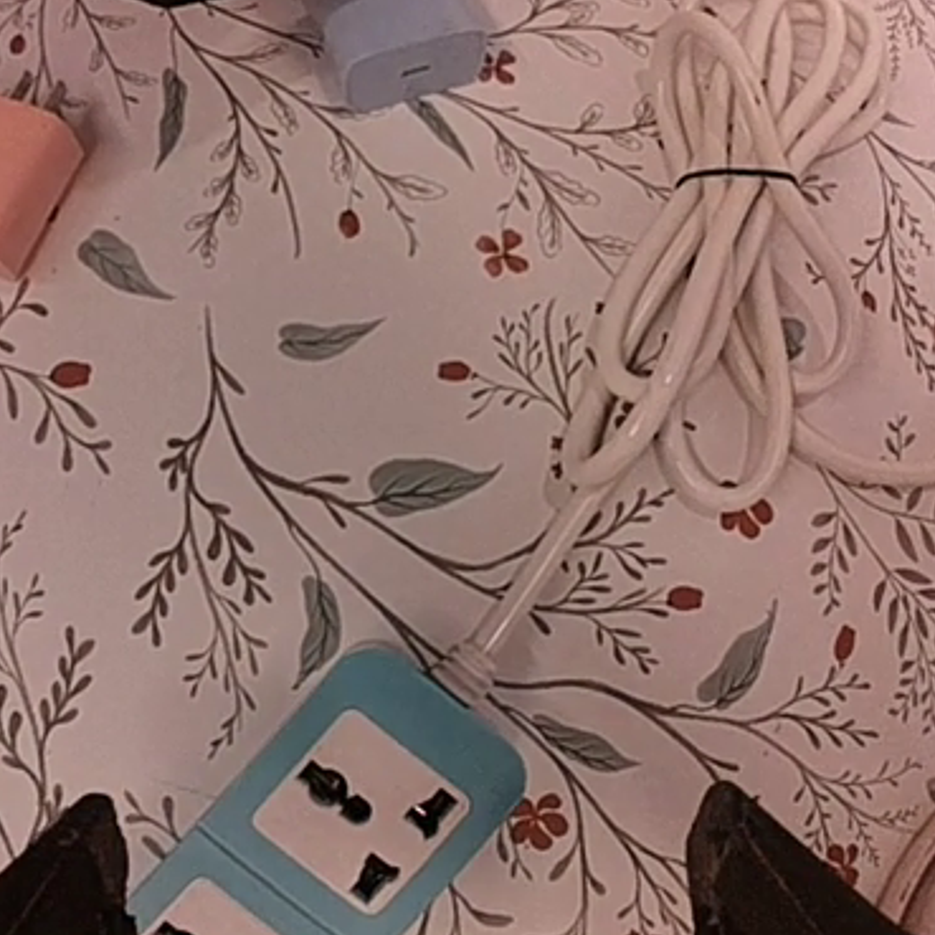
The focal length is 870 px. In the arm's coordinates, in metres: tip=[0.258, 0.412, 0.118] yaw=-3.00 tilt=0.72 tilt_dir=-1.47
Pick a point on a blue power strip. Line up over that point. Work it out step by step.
Blue power strip: pixel (383, 786)
Spot straight below the gripper: (393, 757)
Gap right in the image ≈ -0.003 m
Gap up in the image ≈ -0.007 m
Image right, in the arm's axes = (cos(yaw), sin(yaw)) = (cos(-3.00), sin(-3.00)) = (-0.990, -0.141)
Image up, in the arm's axes = (-sin(yaw), cos(yaw)) = (0.141, -0.990)
Move = gap right × image right + gap up × image up = -0.003 × (-0.990, -0.141) + (-0.007) × (0.141, -0.990) = (0.002, 0.007) m
Goal = tip + move = (0.258, 0.412) + (0.002, 0.007) = (0.260, 0.419) m
Distance to move = √(0.002² + 0.007²) = 0.007 m
Already lined up (within 0.02 m)? 0.007 < 0.02, so yes
